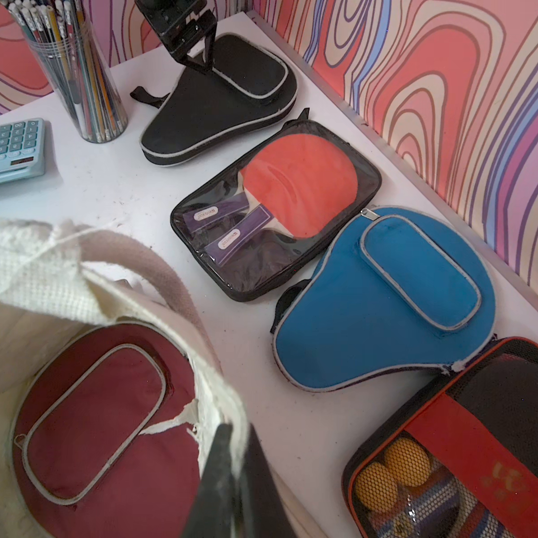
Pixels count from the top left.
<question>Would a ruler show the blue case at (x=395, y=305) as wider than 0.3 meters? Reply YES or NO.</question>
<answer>NO</answer>
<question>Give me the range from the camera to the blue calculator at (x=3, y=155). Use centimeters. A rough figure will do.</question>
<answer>46 centimeters</answer>
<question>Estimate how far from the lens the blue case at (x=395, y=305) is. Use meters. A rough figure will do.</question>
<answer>0.36 meters</answer>
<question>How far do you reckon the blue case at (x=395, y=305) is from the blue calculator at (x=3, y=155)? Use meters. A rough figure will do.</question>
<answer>0.59 meters</answer>
